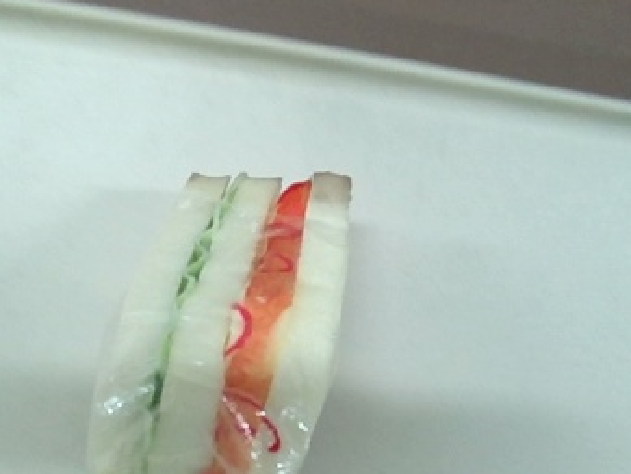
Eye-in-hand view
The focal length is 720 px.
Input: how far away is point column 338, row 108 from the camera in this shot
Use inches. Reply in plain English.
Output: From the viewpoint of this photo, point column 338, row 108 is 9.8 in away.
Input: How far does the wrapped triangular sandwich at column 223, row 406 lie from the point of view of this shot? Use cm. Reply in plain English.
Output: In this image, the depth of the wrapped triangular sandwich at column 223, row 406 is roughly 12.5 cm.
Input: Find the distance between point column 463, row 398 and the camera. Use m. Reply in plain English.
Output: The z-distance from the camera to point column 463, row 398 is 0.253 m.
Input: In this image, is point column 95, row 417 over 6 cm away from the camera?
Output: yes
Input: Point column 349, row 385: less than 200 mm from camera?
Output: no
